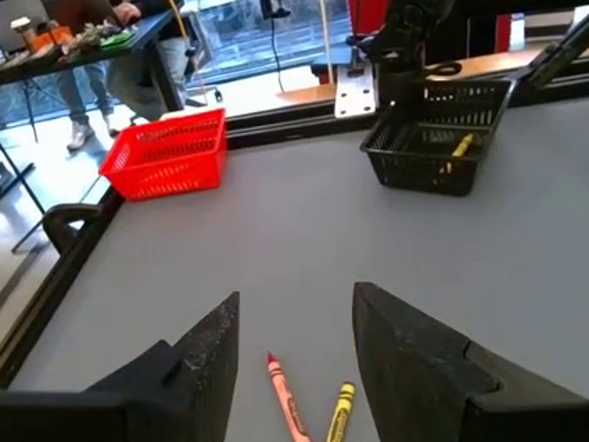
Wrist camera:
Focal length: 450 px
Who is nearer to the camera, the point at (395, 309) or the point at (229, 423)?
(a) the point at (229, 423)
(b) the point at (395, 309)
b
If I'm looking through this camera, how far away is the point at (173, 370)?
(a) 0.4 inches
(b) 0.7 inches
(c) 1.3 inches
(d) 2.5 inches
d
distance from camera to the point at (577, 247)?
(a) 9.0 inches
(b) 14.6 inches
b
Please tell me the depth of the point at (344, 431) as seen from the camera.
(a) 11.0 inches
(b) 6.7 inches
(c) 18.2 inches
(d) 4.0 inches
a
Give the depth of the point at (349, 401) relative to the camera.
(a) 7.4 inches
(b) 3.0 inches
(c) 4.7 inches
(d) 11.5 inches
d
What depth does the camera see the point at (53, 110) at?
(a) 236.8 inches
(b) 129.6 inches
b
